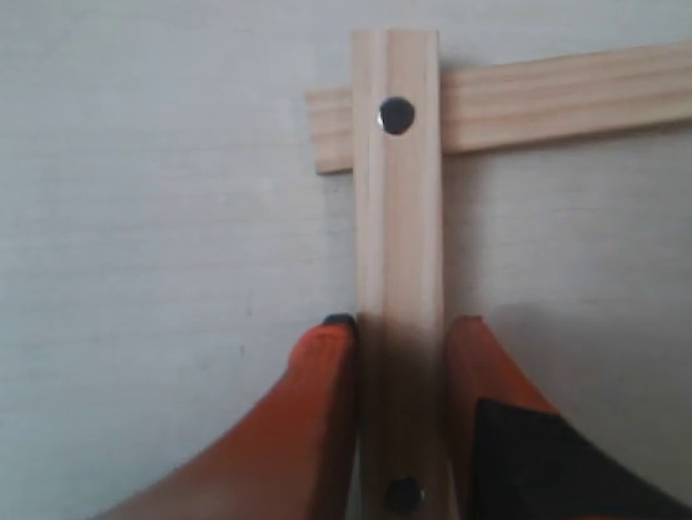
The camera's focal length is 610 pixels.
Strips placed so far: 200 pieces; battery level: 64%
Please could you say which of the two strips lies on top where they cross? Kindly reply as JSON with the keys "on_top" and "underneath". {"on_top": "the upright strip with dark round spots", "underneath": "the crosswise strip"}
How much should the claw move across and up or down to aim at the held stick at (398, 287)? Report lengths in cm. 0.2 left, 1.9 up
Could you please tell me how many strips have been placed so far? So far, 200 pieces have been placed.
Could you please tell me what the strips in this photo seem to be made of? Light-coloured wood.
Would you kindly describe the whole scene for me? Two orange-red gripper fingers with some black parts reach in from the bottom of the photo, on either side of an upright pale wooden strip. The strip has a dark round spot near its top and another near the bottom, and a second wooden strip lies crosswise near its upper end. Behind them is a plain, pale greyish-white surface, and the picture is a little blurry.
